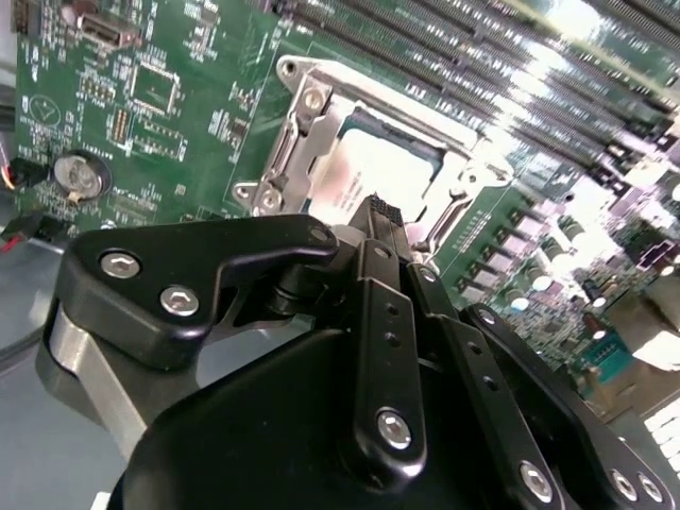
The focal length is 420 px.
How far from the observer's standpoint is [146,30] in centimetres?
15.0

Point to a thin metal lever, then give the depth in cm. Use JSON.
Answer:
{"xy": [446, 213], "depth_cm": 17.7}

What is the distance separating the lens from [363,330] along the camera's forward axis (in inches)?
3.29

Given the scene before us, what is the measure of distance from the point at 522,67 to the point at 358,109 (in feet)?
0.195

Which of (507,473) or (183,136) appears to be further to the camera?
(183,136)

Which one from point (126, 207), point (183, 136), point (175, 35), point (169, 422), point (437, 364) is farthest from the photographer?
point (126, 207)

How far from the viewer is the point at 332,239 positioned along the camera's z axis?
0.385 feet

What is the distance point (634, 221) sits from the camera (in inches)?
7.10

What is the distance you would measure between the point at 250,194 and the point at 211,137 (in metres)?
0.028

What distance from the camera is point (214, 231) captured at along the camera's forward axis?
0.095 meters

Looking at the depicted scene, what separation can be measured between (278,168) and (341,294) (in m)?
0.075

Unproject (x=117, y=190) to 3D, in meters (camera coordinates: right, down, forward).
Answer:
(-0.099, -0.028, 0.186)

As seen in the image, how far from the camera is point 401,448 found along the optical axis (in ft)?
0.203

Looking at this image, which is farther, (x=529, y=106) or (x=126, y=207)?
(x=126, y=207)

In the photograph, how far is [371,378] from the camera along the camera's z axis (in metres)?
0.072

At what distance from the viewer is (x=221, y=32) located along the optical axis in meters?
0.149

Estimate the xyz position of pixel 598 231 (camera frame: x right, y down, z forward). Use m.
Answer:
(0.115, -0.010, 0.184)
